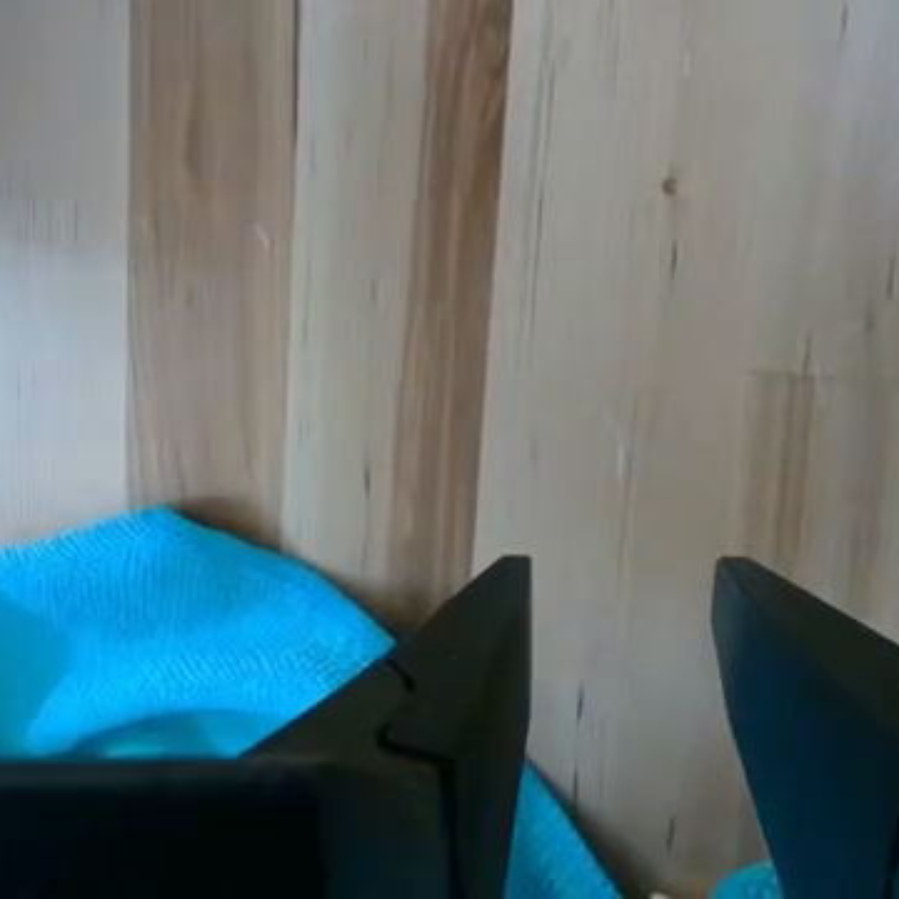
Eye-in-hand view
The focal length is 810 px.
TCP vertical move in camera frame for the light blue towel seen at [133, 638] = down
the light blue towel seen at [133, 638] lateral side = left
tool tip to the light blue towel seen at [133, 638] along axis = 5 cm
